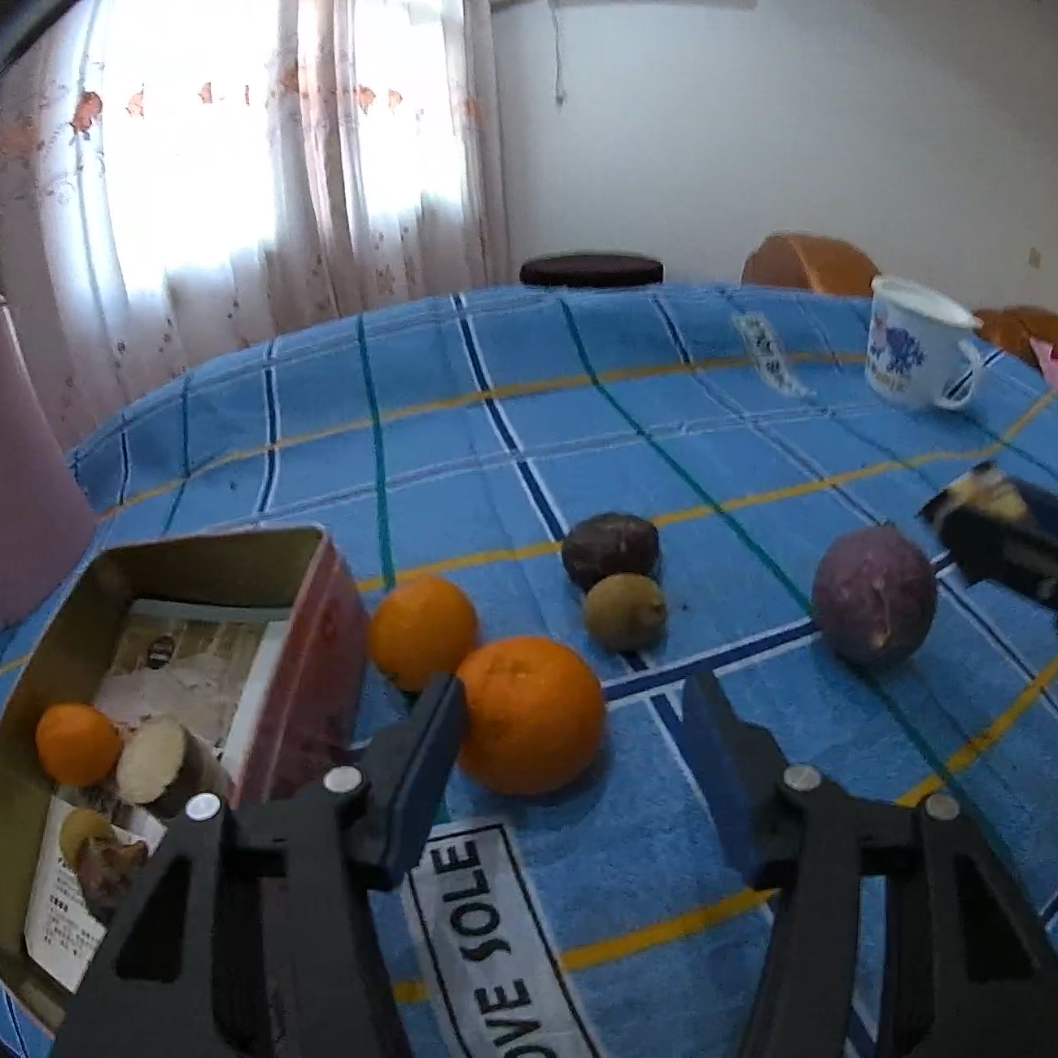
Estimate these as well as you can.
To slide the pink tin box at [319, 627] to the horizontal centre of the photo, which way should it move, left or right?
(a) right
(b) left
(a) right

If this photo were rotated 180 degrees, would the purple round fruit at [872, 607] end up right of centre?
(a) no
(b) yes
(a) no

Suppose the picture is mirrored top-to-bottom. Is the dark passion fruit at [612, 548] then to the right or left of the purple round fruit at [872, 607]?
(a) left
(b) right
(a) left

